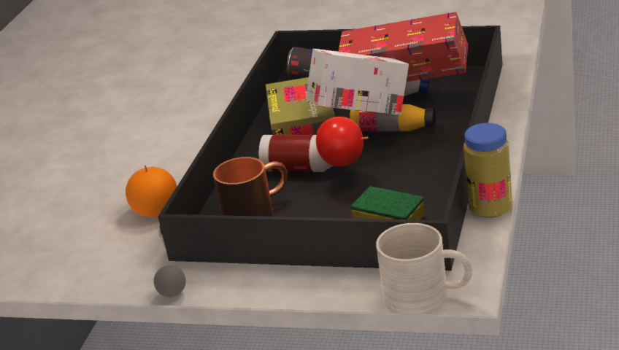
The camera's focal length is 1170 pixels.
Question: How far back from the lens is the jar at (487, 170) in m?
Answer: 1.58

Question: Straight-line distance, the jar at (487, 170) to the point at (311, 263) in m?
Answer: 0.27

Question: Okay, the point at (275, 25) versus the sponge at (387, 205): which one's closer to the camera?
Answer: sponge at (387, 205)

Question: Between the point at (333, 43) and the point at (323, 224), what's closest to the camera?
Answer: point at (323, 224)

Question: I want to know how far the ball at (169, 281) is from the camera. I need it in m.
Answer: 1.54

Question: Distance from the mug at (419, 274) to the ball at (169, 281) in m?
Answer: 0.34

Question: How far is the point at (408, 58) from where the picture was taken in m?
Answer: 1.83

